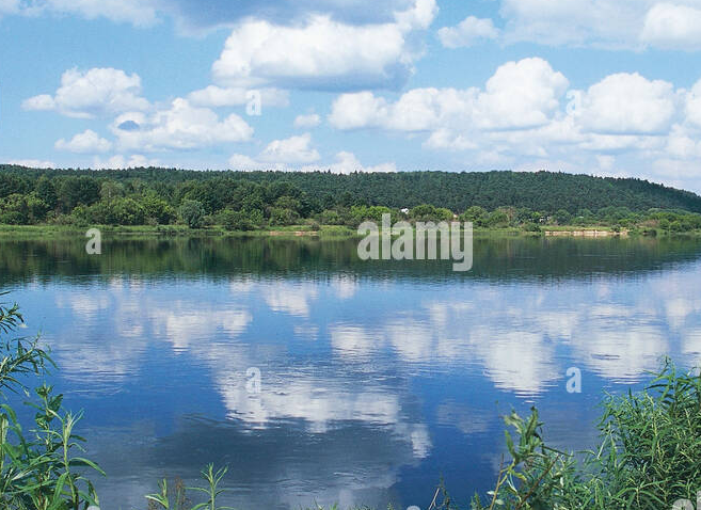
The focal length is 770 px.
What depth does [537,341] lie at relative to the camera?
95.8 feet

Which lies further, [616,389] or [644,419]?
[616,389]

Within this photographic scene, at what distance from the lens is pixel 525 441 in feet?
8.91

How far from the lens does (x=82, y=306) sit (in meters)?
39.3

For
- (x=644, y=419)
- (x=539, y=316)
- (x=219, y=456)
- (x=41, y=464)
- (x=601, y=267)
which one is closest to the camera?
(x=41, y=464)

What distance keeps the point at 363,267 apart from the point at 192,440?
5151 centimetres

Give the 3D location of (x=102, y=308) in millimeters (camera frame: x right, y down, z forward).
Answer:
(-12062, 2723, 38838)

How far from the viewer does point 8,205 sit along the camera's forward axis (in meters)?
78.9

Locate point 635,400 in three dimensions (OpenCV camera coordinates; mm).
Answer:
(2920, 1494, 7576)

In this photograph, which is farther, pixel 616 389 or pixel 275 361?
pixel 275 361

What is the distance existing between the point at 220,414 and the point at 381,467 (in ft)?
19.8

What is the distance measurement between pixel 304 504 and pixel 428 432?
16.4ft

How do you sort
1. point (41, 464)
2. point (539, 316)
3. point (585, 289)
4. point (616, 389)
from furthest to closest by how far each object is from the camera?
point (585, 289) > point (539, 316) > point (616, 389) > point (41, 464)

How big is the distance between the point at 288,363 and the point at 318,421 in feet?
25.3

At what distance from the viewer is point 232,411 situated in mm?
20329

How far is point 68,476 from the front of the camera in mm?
3197

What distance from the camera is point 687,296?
42.4 metres

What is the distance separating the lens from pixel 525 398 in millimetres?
20448

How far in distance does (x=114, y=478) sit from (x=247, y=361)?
11847 mm

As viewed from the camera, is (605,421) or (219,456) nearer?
(605,421)

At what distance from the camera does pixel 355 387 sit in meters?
22.9

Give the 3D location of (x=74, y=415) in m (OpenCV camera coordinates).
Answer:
(-1.25, 0.74, 3.60)

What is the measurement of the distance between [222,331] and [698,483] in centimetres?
2818
